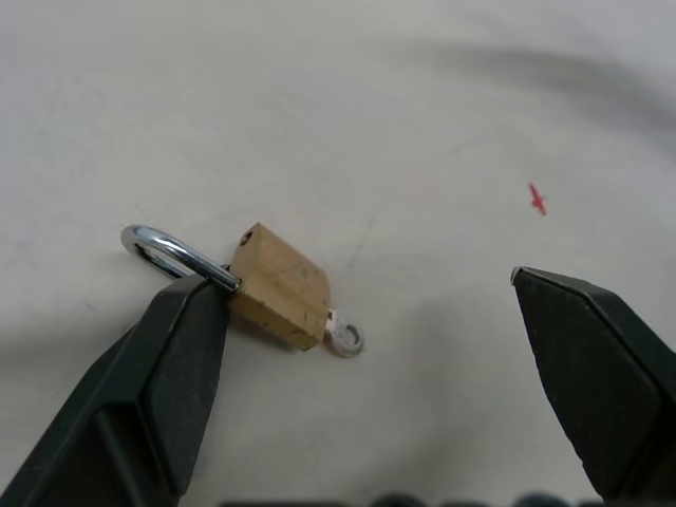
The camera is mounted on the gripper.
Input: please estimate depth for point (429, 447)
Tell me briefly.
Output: 4 in from the camera.
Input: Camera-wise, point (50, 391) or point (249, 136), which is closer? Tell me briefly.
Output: Point (50, 391).
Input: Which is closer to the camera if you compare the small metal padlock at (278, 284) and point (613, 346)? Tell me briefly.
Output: The closer one is point (613, 346).
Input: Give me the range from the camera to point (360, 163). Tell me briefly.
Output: 5 in.
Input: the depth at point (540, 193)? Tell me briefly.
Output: Roughly 7 in from the viewpoint.
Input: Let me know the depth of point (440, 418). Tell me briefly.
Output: 4 in, roughly.
